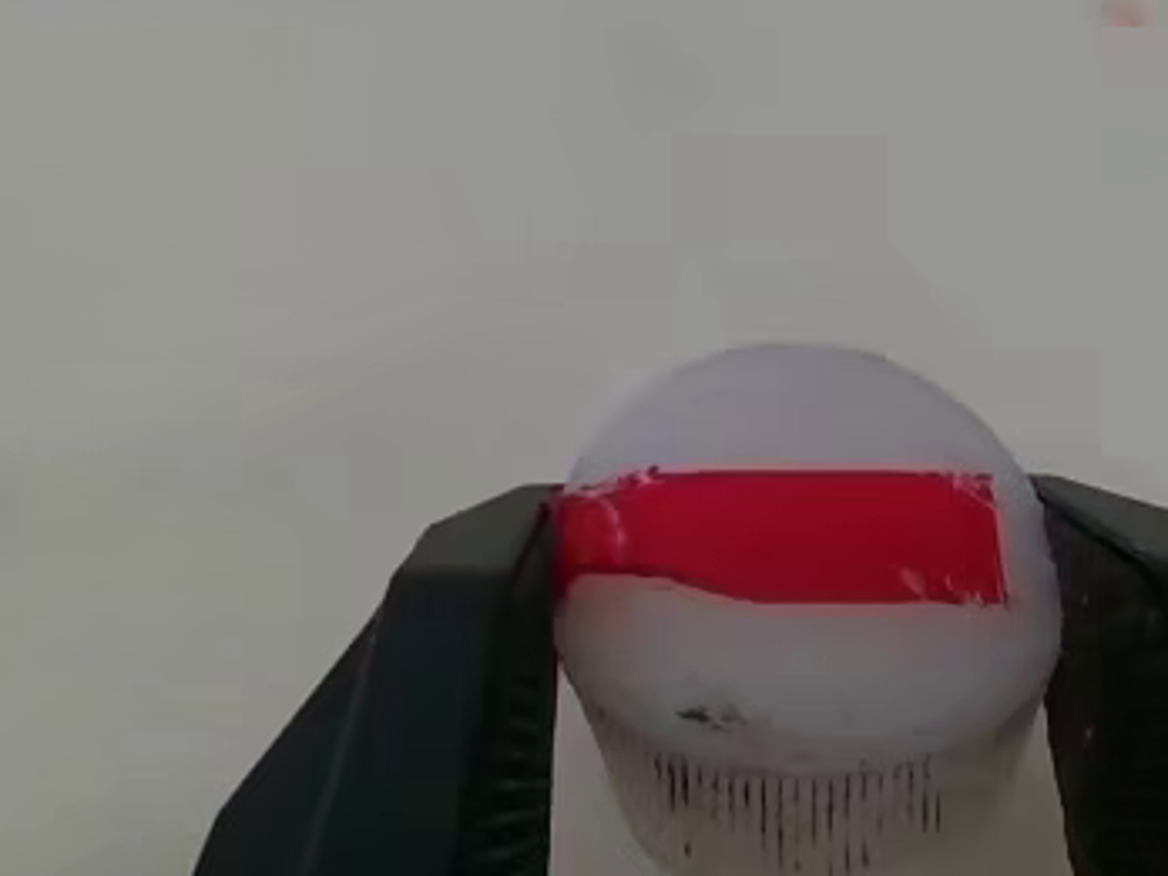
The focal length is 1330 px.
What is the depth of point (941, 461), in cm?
8.5
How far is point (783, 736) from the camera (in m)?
0.079
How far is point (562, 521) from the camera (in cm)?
8.8
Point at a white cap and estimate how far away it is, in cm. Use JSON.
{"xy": [807, 723], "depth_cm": 7.9}
